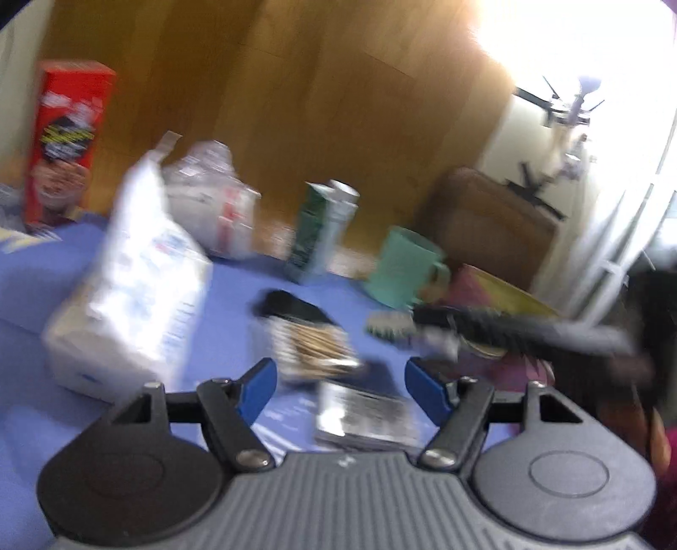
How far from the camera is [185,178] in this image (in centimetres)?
31.1

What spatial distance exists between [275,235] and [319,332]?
0.21 meters

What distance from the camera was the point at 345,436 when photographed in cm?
20.3

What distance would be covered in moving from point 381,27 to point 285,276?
14.20 inches

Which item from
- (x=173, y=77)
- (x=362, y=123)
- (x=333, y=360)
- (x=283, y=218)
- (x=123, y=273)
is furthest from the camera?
(x=283, y=218)

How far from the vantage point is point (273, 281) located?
1.154ft

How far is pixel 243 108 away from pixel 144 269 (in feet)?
0.93

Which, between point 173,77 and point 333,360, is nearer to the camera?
point 333,360

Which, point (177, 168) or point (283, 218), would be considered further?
point (283, 218)

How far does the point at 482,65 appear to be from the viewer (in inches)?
14.25

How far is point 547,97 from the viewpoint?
1.324 ft

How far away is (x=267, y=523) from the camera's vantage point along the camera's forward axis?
0.04 meters

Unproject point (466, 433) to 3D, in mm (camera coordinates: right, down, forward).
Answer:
(29, 36, 67)

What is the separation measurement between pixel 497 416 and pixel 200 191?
1.120 ft

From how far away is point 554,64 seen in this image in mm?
367

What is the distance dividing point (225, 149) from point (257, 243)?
5.16 inches

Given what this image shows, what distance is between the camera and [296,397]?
8.90 inches

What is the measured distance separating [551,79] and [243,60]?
1.704 feet

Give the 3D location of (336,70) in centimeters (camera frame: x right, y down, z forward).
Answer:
(-1.3, -28.4, 34.0)

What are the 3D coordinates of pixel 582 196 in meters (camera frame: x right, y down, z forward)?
(0.559, -0.215, 0.564)

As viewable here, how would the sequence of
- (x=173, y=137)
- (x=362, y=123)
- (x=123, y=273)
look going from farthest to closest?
(x=362, y=123) > (x=173, y=137) > (x=123, y=273)

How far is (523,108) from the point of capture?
1.368 ft

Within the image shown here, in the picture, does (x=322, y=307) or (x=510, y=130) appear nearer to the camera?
(x=322, y=307)
